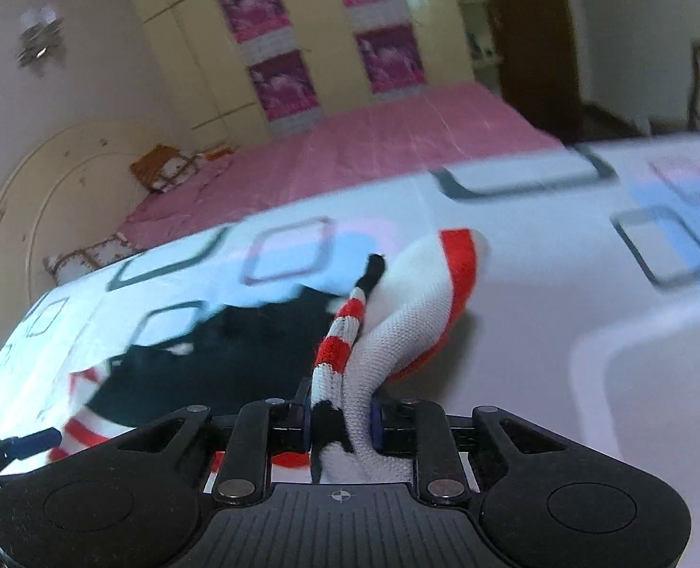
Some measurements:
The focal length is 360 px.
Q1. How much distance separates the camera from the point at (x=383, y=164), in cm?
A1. It's 112.2 cm away.

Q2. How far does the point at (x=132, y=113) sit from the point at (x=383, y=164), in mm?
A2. Somewhere around 1559 mm.

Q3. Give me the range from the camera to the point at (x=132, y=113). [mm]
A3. That's 1608 mm.

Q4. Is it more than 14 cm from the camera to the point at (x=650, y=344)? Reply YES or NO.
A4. YES

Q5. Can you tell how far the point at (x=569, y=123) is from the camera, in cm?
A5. Depth: 222.1 cm.

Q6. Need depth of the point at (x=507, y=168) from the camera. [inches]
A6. That's 17.6 in.

